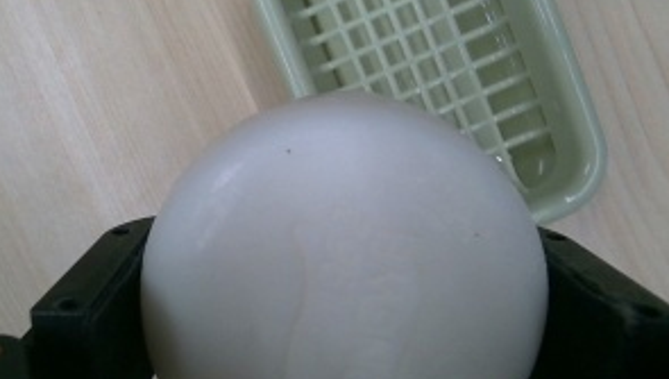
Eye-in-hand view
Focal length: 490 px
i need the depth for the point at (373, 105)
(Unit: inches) 2.9 inches
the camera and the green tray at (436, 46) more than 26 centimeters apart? No
